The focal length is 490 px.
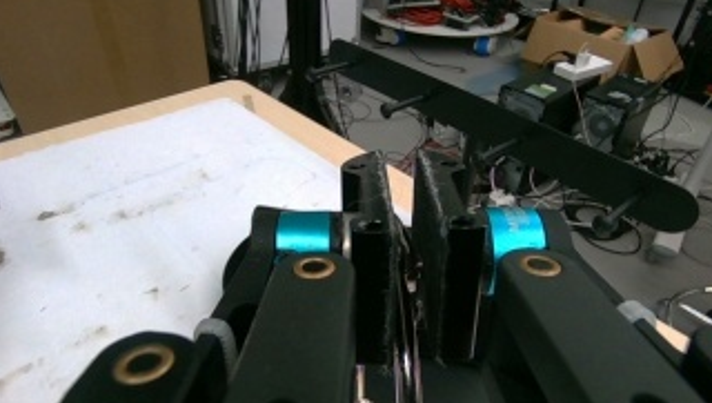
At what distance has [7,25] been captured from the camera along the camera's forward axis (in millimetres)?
1566

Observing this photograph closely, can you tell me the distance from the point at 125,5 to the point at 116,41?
13.0 cm

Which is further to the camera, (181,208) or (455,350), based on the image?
(181,208)

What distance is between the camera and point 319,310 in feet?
0.21

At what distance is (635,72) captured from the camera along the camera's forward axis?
214.4 centimetres

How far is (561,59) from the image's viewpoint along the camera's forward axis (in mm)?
1689

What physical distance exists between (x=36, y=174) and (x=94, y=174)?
6.2cm

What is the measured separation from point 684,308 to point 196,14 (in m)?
1.88

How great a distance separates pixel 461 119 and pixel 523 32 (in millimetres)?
3076

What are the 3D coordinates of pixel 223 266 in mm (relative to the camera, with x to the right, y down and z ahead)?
(-118, 58, 432)

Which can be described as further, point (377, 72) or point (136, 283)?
point (136, 283)

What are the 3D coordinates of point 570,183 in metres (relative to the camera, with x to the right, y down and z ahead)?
(0.110, -0.009, 0.246)

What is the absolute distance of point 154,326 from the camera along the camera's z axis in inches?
14.72

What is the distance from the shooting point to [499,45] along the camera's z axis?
292.8cm

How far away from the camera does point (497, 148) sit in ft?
0.82

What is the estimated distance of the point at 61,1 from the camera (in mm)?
1613

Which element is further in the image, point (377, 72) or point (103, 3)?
point (103, 3)
